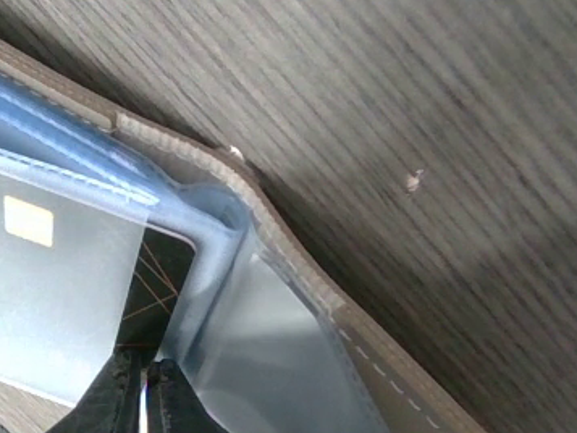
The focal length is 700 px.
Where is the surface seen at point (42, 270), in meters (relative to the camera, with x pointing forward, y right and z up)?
(0.120, -0.044, -0.010)

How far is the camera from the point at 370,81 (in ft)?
0.28

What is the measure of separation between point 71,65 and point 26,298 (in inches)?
1.93

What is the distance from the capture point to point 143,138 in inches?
3.98

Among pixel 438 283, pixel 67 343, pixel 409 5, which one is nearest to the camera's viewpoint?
pixel 409 5

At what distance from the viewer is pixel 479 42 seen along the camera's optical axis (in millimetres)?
77

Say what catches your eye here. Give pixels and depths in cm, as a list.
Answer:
- black credit card (160, 264): 10.9 cm

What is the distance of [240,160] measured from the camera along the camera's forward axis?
4.01 inches

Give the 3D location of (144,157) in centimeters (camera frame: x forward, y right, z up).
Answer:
(10.2, -2.1, 0.9)

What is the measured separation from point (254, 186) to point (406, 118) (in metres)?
0.02

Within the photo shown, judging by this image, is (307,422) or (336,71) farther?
(307,422)

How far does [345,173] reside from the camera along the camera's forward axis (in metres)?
0.10

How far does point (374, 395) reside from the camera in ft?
0.33

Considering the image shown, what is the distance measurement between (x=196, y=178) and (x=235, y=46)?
0.02 m

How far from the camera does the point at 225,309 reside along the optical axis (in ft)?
0.37

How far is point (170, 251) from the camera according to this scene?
0.11 metres

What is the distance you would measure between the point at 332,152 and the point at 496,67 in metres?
0.02
